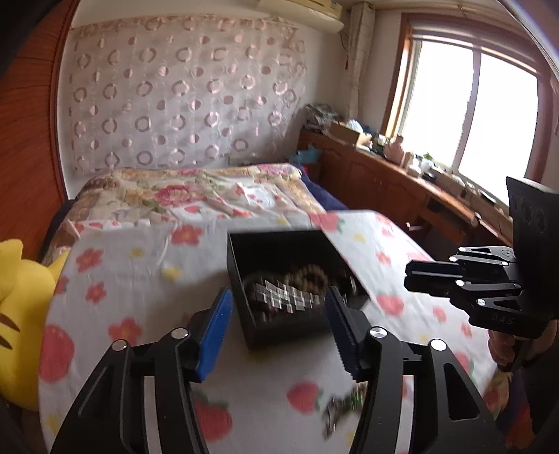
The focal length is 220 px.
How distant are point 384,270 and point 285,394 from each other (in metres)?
0.26

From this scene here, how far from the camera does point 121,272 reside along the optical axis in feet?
0.76

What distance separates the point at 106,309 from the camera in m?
0.18

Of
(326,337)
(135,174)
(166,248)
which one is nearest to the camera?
(326,337)

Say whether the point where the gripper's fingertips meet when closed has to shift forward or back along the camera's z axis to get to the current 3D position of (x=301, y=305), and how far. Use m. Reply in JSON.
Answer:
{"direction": "forward", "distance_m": 0.067}

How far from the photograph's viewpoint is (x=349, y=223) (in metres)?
0.44

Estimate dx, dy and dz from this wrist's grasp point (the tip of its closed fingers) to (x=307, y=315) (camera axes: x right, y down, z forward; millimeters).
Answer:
(25, 33, 47)

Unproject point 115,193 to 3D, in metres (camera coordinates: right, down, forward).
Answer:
(-0.804, -0.215, 0.815)

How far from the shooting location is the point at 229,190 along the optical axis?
1019mm

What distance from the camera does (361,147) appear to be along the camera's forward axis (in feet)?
5.33

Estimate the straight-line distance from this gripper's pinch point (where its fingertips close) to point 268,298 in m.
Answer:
0.06

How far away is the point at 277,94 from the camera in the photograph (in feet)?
5.73

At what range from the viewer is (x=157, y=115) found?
1.40 metres

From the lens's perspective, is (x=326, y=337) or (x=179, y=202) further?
(x=179, y=202)

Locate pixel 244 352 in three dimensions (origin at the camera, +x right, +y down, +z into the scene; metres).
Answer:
(-0.035, 0.114, 0.191)

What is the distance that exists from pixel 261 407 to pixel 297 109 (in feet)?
7.64

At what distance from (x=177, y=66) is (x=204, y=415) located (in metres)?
2.07

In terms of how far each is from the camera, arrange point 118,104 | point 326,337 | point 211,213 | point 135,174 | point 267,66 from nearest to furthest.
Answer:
point 326,337, point 211,213, point 135,174, point 118,104, point 267,66

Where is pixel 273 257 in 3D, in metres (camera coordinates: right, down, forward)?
(-0.008, 0.025, 0.281)

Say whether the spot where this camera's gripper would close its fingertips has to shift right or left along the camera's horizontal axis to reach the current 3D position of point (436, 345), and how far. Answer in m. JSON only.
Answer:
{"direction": "right", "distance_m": 0.061}

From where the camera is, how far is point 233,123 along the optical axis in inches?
70.19

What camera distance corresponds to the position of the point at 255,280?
257 millimetres

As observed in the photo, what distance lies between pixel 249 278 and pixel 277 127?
81.24 inches

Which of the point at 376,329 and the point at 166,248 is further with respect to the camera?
the point at 166,248

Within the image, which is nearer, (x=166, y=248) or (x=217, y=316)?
(x=217, y=316)

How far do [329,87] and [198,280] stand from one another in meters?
2.46

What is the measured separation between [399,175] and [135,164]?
7.106 ft
